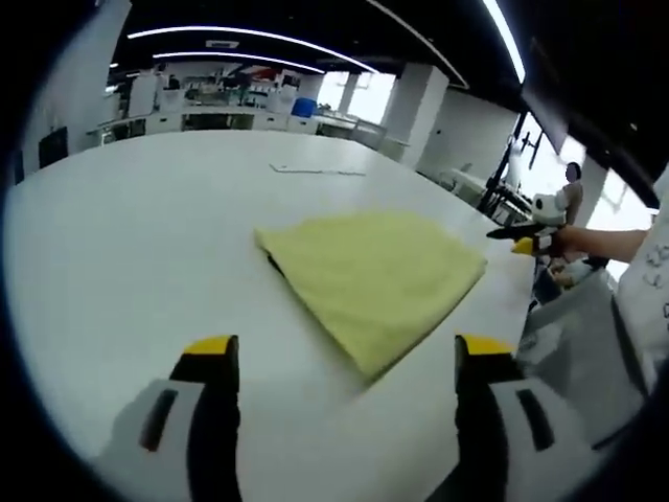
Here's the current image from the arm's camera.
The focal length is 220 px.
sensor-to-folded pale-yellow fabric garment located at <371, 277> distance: 26cm.
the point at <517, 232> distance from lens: 37cm.
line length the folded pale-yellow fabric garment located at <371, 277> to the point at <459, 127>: 556cm.
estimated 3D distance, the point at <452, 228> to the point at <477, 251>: 10cm.
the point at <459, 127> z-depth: 419cm.
